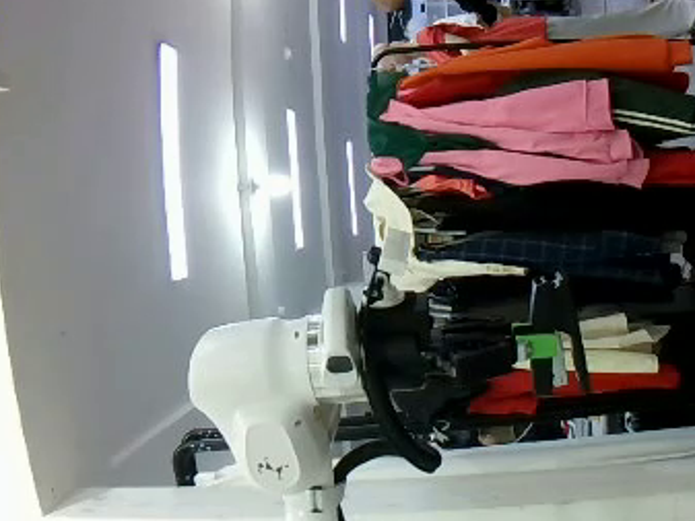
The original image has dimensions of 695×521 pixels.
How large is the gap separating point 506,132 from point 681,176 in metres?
0.444

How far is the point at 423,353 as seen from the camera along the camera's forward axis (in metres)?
0.678

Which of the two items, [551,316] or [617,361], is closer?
[551,316]

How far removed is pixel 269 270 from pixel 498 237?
316.6 centimetres

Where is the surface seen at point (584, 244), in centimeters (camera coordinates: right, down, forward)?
(57.7, -4.6, 176.7)

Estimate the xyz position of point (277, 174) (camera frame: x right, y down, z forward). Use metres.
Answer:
(-0.501, -0.611, 5.255)

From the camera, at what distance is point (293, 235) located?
18.368ft

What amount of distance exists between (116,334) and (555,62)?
5.982 ft

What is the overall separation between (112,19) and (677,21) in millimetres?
2528

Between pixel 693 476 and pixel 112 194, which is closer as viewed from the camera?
pixel 693 476

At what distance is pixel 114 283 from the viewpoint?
273.1cm

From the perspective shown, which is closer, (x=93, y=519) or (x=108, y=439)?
(x=93, y=519)

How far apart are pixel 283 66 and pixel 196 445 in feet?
12.346

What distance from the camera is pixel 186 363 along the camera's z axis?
3374 mm

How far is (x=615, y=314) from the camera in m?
1.808

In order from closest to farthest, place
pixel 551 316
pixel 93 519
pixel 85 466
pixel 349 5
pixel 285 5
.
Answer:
pixel 551 316 < pixel 93 519 < pixel 85 466 < pixel 285 5 < pixel 349 5

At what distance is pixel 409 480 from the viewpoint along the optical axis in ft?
6.676

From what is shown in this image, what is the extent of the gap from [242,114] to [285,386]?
12.967 ft

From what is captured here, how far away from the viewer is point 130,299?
2.871 m

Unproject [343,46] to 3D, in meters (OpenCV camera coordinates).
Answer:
(-0.076, -1.895, 6.465)

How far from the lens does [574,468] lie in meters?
1.925

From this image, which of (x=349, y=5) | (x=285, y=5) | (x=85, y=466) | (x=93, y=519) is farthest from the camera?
(x=349, y=5)

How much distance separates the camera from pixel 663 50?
5.670ft
